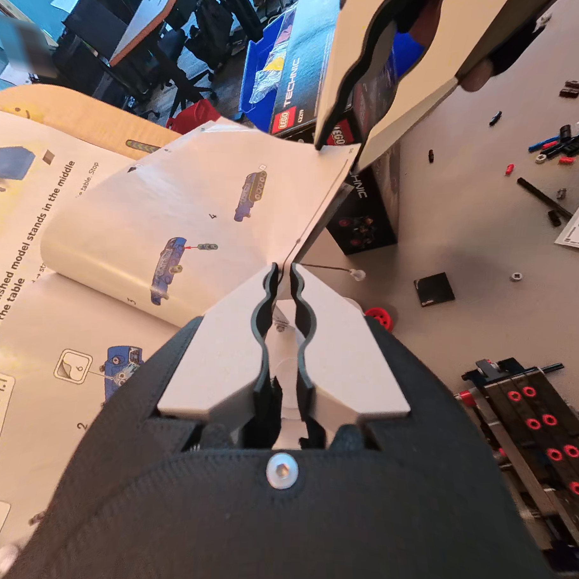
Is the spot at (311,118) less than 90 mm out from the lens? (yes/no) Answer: No
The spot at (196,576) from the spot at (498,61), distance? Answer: Somewhere around 226 mm.
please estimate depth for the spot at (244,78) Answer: 484 mm from the camera.
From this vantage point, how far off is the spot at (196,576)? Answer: 37 mm, roughly.
